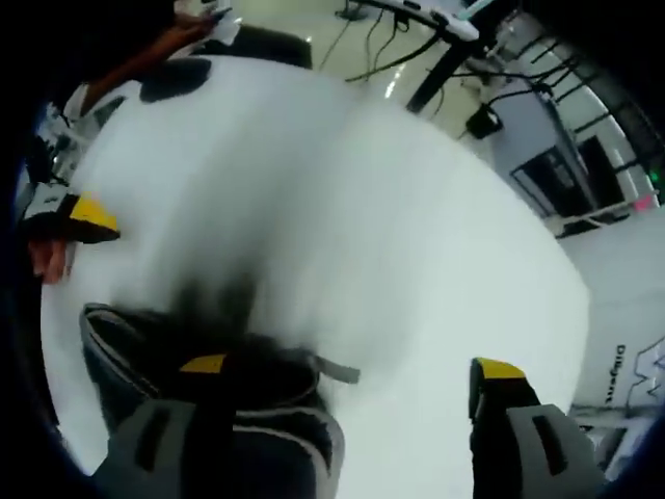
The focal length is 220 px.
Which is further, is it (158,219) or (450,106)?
(450,106)

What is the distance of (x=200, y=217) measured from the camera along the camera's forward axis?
133 millimetres

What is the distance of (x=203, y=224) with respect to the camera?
13.3 cm

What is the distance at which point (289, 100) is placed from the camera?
0.170m

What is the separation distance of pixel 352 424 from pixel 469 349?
13.0cm

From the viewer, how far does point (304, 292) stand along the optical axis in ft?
0.483

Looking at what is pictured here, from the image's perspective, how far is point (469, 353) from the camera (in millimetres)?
180

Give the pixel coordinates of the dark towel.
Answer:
(135, 343)

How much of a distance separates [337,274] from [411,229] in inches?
3.01

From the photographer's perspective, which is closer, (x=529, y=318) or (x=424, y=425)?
(x=424, y=425)

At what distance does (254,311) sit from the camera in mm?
135

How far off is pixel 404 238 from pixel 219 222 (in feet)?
0.472

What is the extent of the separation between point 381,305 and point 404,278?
0.029 metres

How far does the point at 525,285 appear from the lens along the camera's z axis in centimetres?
22.8

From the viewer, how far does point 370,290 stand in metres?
0.161

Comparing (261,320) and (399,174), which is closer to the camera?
(261,320)

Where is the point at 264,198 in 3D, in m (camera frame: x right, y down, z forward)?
(-0.060, -0.045, 0.149)

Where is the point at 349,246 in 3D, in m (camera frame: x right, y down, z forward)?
(0.002, -0.009, 0.162)
